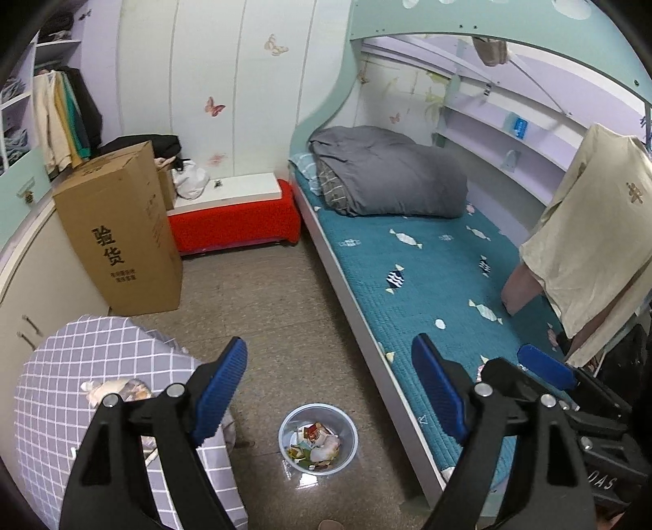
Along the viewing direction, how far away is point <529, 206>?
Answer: 3.7 feet
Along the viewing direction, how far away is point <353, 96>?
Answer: 4.4 feet
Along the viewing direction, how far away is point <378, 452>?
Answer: 2.7 feet
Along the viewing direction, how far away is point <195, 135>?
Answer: 4.0 feet
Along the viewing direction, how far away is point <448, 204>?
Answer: 4.1 feet
